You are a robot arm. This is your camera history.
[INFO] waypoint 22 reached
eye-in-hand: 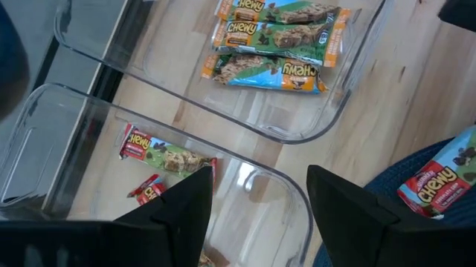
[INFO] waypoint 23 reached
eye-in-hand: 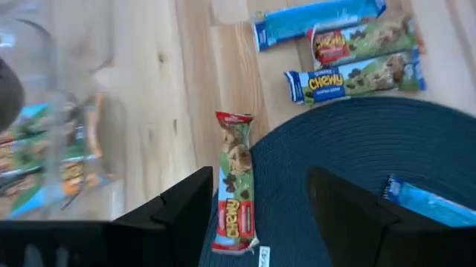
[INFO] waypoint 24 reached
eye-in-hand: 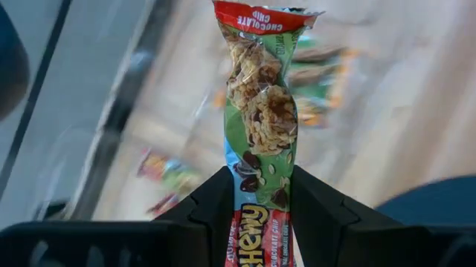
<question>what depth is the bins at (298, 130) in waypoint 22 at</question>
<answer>0.251 meters</answer>
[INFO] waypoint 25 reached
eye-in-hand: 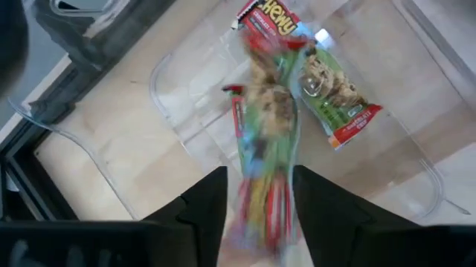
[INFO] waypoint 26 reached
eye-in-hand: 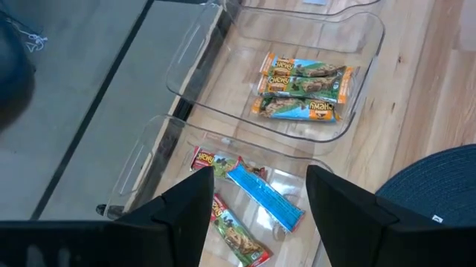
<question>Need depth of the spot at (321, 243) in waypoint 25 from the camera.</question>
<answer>0.076 meters</answer>
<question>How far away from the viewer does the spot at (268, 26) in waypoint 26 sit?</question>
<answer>0.448 meters</answer>
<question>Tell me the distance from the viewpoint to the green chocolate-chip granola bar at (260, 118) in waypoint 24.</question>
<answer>0.091 meters</answer>
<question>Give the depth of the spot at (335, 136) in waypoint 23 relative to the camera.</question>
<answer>0.235 meters</answer>
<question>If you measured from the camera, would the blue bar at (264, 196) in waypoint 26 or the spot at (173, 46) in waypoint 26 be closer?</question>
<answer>the blue bar at (264, 196) in waypoint 26</answer>
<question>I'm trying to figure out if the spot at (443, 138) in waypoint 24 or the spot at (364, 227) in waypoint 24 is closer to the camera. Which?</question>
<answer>the spot at (364, 227) in waypoint 24</answer>
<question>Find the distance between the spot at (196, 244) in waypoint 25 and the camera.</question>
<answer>0.058 meters</answer>
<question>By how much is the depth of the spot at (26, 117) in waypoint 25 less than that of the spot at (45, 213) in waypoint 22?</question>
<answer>0.057 meters</answer>
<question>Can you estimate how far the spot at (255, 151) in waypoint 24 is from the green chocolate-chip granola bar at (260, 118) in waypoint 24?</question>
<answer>0.013 meters</answer>
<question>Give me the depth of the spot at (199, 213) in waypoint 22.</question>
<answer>0.083 meters</answer>
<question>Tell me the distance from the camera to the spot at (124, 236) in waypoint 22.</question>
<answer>0.040 meters</answer>
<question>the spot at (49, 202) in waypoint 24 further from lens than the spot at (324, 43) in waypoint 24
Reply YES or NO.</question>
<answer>YES</answer>
